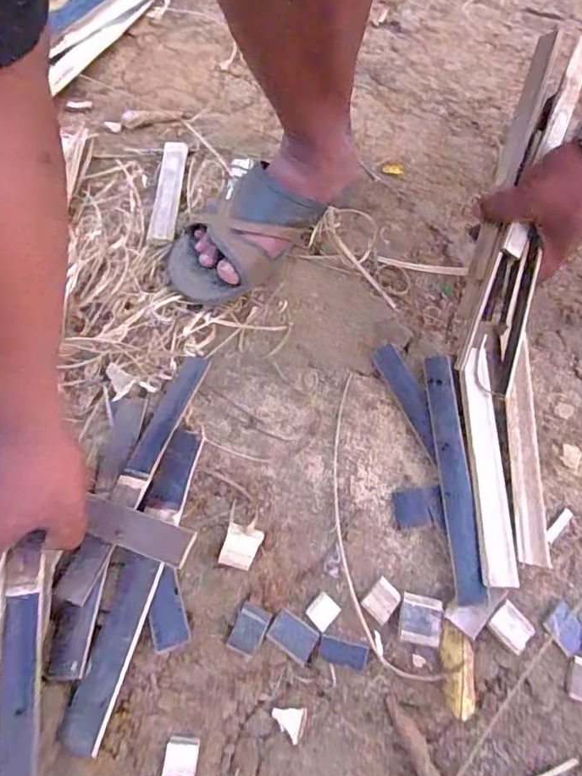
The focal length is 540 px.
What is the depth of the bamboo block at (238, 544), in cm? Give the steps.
Edges: (249, 526), (235, 569)
Physical size ≈ 3.7 cm
Size in the image = sqrt((249 - 235)^2 + (569 - 526)^2) = 45 px
Distance from the camera = focal length * physical size / size in the image = 540 * 3.7 / 45 = 44.4 cm
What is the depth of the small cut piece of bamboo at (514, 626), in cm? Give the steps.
Edges: (494, 611), (528, 644)
Physical size ≈ 3.5 cm
Size in the image = sqrt((528 - 494)^2 + (644 - 611)^2) = 47 px
Distance from the camera = focal length * physical size / size in the image = 540 * 3.5 / 47 = 40.2 cm
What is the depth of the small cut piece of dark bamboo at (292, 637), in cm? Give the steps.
Edges: (272, 621), (313, 651)
Physical size ≈ 3.8 cm
Size in the image = sqrt((313 - 272)^2 + (651 - 621)^2) = 51 px
Distance from the camera = focal length * physical size / size in the image = 540 * 3.8 / 51 = 40.2 cm
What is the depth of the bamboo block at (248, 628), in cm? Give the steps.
Edges: (258, 606), (239, 652)
Physical size ≈ 3.8 cm
Size in the image = sqrt((258 - 239)^2 + (652 - 606)^2) = 50 px
Distance from the camera = focal length * physical size / size in the image = 540 * 3.8 / 50 = 41.0 cm
